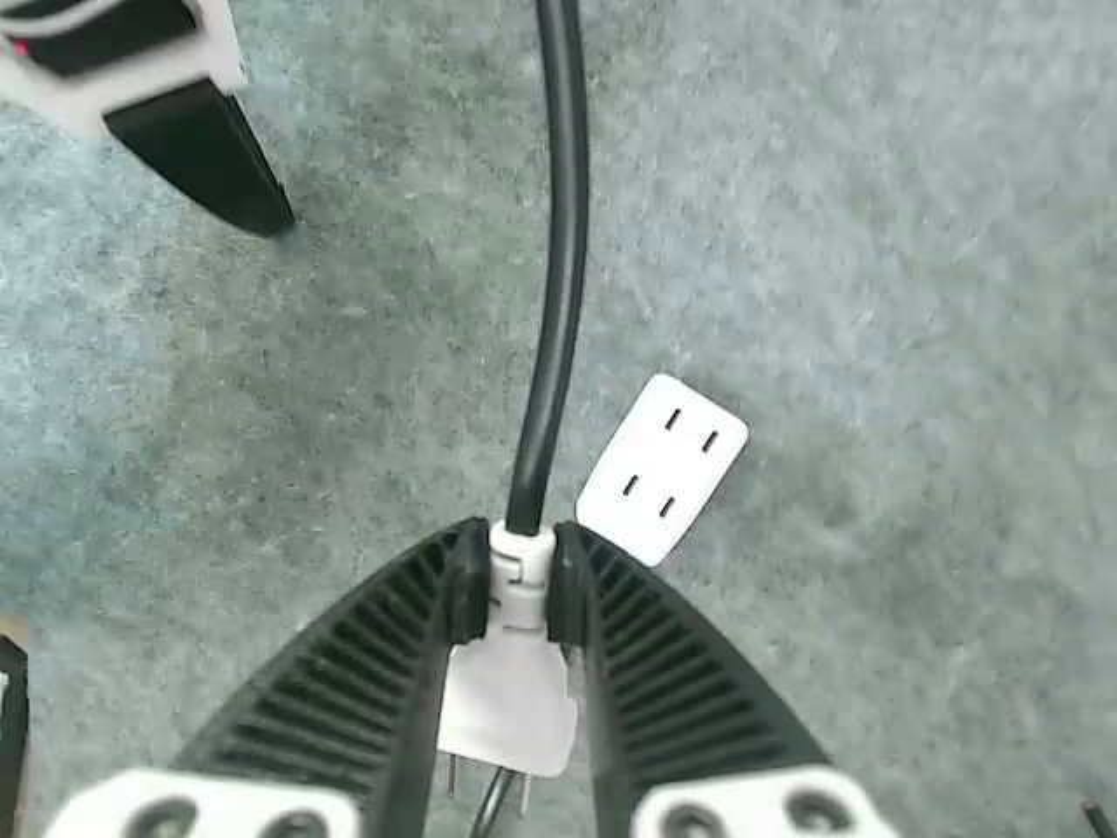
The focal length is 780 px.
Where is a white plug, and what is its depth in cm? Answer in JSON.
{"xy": [676, 444], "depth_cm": 21.7}
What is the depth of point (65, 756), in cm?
22.9
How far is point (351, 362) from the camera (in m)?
0.233
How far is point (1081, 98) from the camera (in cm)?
24.4
